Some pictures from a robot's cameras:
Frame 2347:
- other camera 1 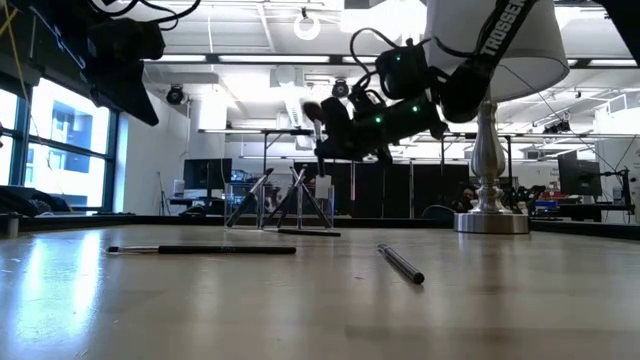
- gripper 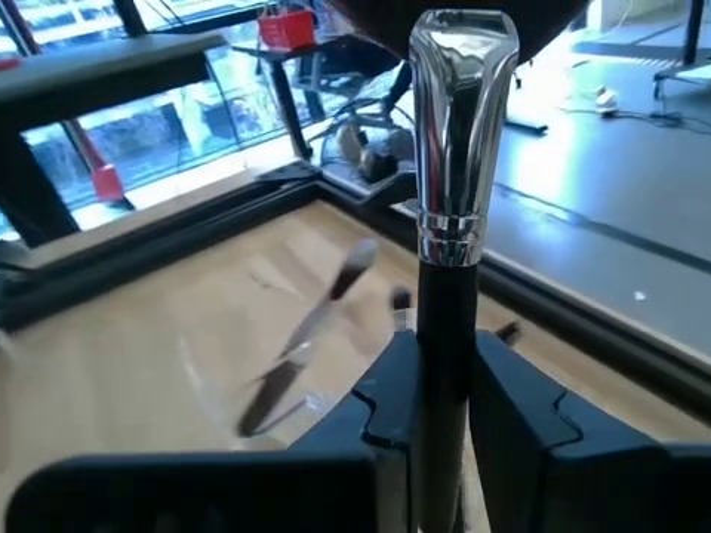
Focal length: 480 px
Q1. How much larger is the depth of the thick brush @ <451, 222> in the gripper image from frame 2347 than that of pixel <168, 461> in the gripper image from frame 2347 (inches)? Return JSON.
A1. {"estimate_in": 1.9}

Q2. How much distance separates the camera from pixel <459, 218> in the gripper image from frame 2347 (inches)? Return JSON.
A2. {"estimate_in": 3.3}

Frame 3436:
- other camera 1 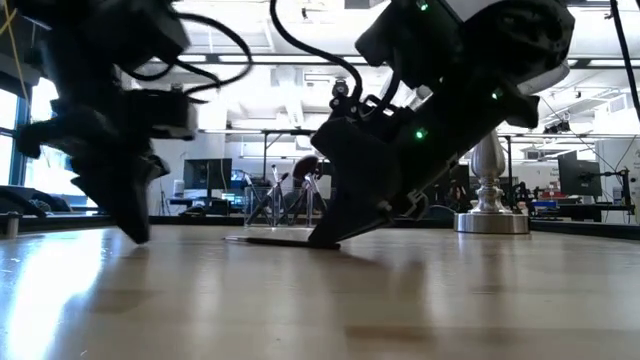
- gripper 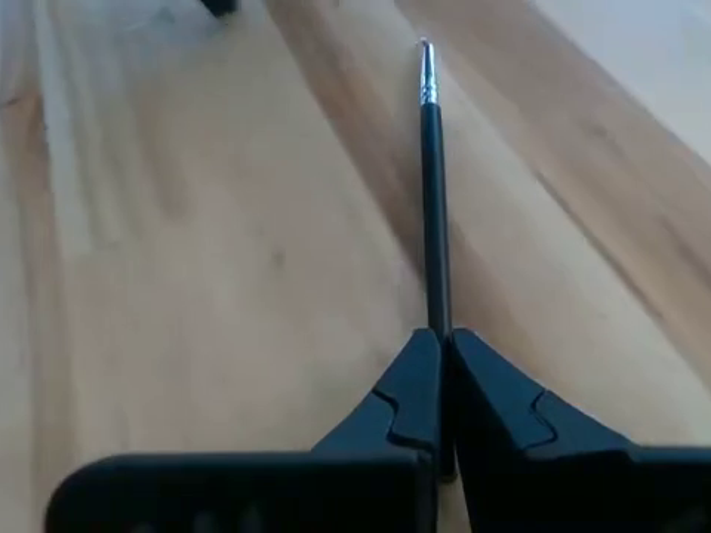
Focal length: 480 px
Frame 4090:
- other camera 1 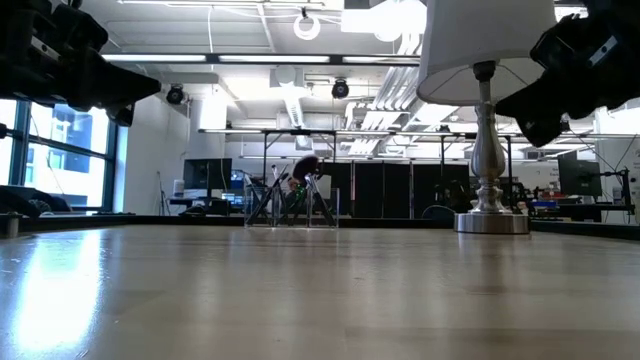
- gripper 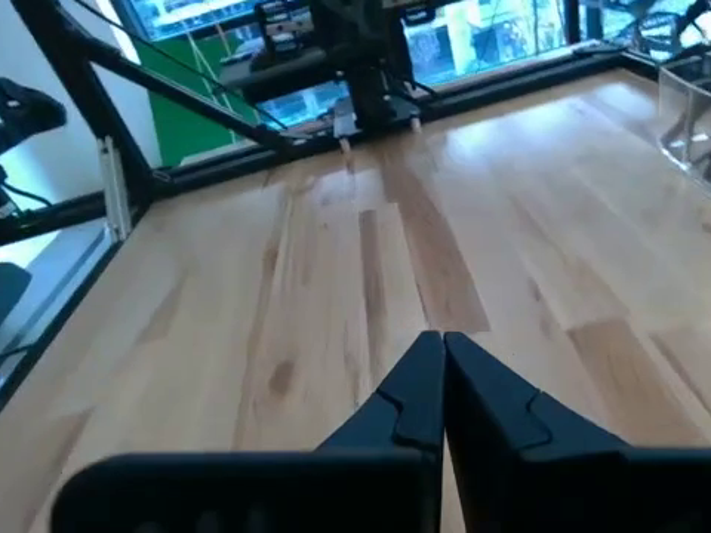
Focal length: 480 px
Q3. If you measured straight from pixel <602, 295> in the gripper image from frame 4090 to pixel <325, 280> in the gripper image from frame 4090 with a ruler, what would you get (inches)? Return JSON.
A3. {"estimate_in": 9.1}

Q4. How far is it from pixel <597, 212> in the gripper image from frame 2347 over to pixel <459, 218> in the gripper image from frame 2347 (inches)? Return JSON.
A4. {"estimate_in": 84.4}

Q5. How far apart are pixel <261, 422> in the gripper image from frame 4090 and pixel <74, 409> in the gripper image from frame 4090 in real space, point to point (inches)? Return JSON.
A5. {"estimate_in": 6.8}

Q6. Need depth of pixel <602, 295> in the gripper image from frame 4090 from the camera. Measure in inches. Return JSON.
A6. {"estimate_in": 12.5}

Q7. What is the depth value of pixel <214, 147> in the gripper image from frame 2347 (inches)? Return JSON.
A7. {"estimate_in": 132.9}

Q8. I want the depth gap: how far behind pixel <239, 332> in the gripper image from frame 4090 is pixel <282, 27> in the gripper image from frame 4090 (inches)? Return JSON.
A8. {"estimate_in": 3.4}

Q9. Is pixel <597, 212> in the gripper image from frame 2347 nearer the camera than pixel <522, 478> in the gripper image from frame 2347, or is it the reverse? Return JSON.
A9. {"estimate": "pixel <522, 478> in the gripper image from frame 2347"}

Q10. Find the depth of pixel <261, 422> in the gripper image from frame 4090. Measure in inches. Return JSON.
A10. {"estimate_in": 12.8}

